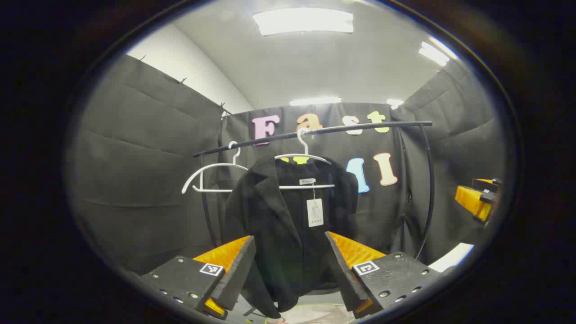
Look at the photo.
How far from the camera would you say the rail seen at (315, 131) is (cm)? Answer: 44.1 centimeters.
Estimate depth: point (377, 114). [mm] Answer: 1152 millimeters.
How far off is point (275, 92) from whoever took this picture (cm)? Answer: 295.2 centimeters.
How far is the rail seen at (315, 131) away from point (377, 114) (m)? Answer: 1.168 meters.
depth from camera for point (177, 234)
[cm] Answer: 64.3 centimeters.
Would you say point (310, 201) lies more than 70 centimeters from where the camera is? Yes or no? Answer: No.
